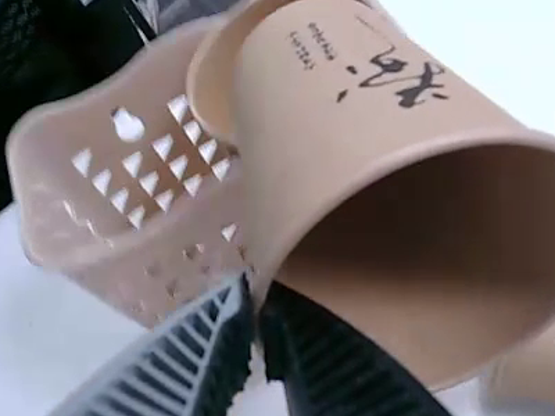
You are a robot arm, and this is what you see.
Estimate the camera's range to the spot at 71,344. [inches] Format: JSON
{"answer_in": 14.2}

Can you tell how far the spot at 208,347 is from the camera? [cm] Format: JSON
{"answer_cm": 11.0}

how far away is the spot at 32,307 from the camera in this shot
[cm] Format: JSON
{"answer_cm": 37.5}

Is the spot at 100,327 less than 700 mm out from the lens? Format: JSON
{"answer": true}

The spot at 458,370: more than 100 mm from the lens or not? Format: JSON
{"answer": true}

